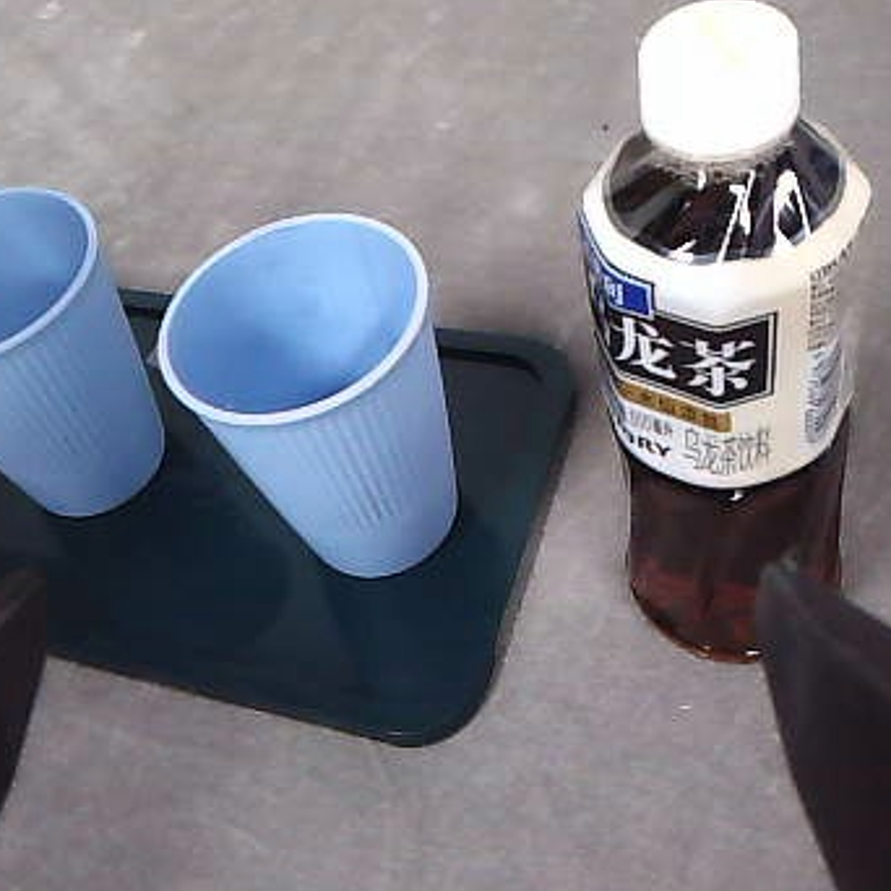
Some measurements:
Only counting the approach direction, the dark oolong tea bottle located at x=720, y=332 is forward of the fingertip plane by 0.124 m.
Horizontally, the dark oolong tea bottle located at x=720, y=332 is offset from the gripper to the right.
